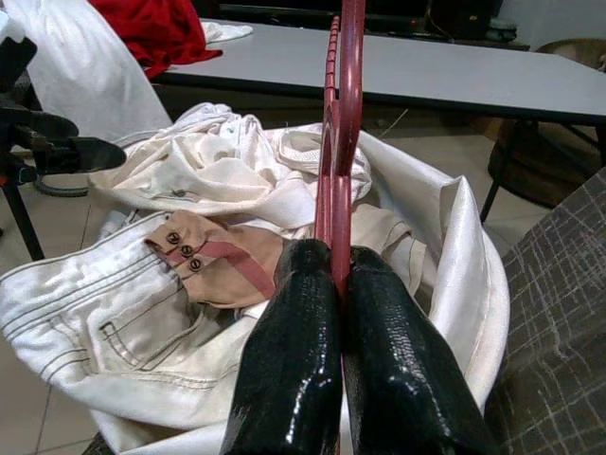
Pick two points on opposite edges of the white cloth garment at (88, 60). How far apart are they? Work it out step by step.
Physical span: about 18.4 cm
Edges: (35, 91), (122, 42)
Span in pixels = sqrt((122 - 35)^2 + (91 - 42)^2) = 100 px
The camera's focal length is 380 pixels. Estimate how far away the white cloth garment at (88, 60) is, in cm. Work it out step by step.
Distance = focal length * physical span / span in pixels = 380 * 18.4 / 100 = 69.9 cm
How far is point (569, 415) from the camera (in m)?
0.305
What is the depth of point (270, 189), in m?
0.362
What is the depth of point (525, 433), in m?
0.332
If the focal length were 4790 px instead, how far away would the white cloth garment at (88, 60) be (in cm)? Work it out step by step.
Distance = focal length * physical span / span in pixels = 4790 * 18.4 / 100 = 881.4 cm
